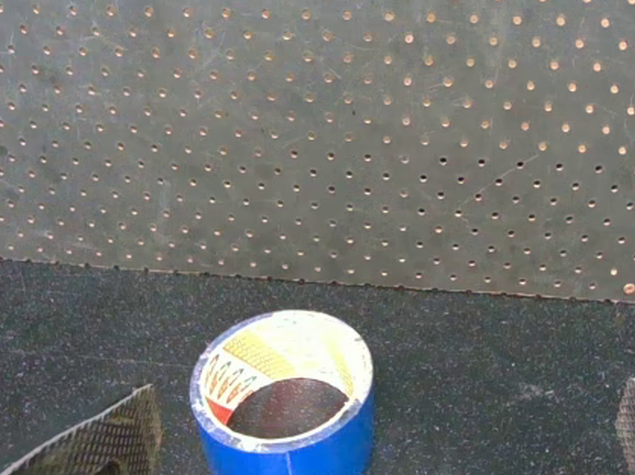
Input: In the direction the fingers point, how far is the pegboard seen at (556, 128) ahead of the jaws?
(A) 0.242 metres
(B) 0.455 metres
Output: A
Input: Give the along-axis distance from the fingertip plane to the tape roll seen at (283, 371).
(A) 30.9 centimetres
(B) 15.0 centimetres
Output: B
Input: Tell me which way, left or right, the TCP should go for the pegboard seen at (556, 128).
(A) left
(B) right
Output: B
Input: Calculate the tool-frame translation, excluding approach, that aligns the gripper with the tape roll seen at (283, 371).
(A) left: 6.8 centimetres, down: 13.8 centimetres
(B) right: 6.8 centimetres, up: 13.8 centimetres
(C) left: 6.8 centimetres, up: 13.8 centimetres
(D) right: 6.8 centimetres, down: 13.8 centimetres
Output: A
